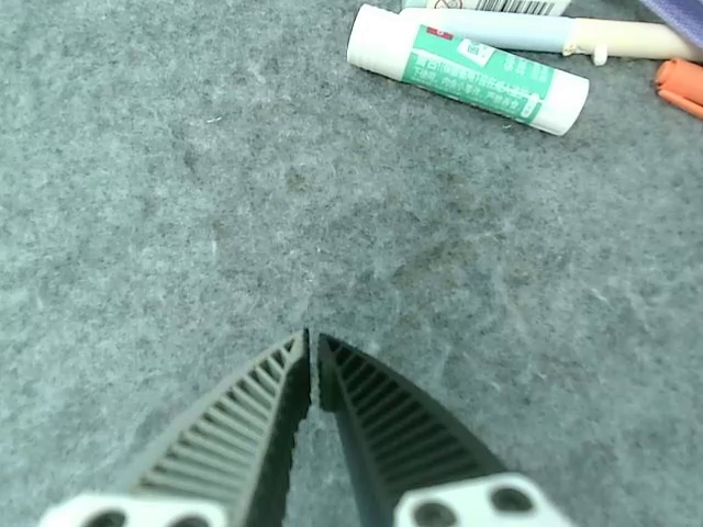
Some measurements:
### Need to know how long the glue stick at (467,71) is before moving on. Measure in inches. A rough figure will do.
approx. 3 in

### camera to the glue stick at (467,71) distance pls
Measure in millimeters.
approx. 164 mm

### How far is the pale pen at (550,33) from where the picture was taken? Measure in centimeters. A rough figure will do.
approx. 18 cm

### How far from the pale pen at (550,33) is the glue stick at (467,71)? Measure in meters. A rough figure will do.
approx. 0.04 m

